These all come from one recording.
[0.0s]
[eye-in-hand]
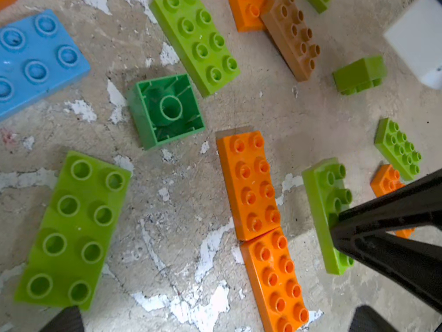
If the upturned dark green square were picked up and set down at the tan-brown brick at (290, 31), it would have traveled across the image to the right.
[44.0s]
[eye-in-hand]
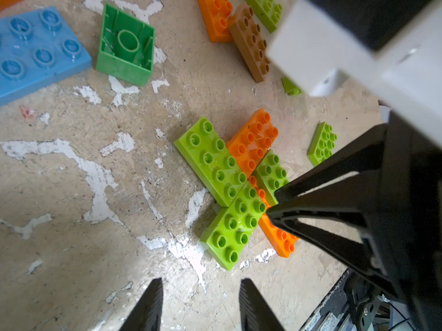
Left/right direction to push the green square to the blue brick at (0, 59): left.
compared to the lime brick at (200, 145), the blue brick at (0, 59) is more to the left in this shot.
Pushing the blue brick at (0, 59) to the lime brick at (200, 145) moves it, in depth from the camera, farther
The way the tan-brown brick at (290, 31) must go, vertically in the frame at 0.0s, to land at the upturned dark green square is down.
